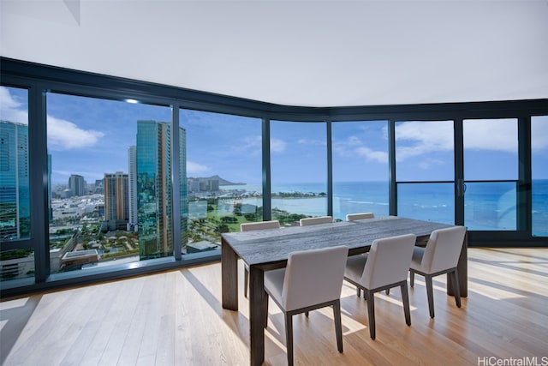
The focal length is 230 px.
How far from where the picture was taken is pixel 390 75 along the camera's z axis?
2838 mm

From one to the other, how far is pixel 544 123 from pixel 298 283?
5.49m

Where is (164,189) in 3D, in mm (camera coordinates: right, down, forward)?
(-1583, 99, 3377)

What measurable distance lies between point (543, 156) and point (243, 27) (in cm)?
549

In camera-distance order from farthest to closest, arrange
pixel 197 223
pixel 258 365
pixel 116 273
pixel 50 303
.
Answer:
pixel 197 223 > pixel 116 273 > pixel 50 303 > pixel 258 365

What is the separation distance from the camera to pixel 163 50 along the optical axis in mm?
2264

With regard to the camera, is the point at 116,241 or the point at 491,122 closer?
the point at 116,241

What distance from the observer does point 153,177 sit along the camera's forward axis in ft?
10.9

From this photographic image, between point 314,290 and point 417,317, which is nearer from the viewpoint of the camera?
point 314,290

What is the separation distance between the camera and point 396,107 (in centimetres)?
421

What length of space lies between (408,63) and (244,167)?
8.77ft

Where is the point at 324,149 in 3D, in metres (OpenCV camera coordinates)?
(0.94, -0.62, 4.35)

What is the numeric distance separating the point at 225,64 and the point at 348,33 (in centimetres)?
129

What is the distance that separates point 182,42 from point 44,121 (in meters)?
1.99

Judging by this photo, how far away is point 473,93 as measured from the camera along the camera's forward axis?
3.56m

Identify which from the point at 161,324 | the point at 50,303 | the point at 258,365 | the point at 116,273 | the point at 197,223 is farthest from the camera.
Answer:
the point at 197,223

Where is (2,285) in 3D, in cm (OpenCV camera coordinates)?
(-291, 109, 250)

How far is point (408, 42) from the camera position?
2.14 meters

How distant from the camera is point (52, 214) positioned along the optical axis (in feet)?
9.13

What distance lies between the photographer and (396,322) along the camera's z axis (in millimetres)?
2002

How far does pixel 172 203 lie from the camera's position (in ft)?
11.1

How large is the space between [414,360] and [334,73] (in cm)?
279

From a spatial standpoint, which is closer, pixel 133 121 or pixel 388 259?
pixel 388 259
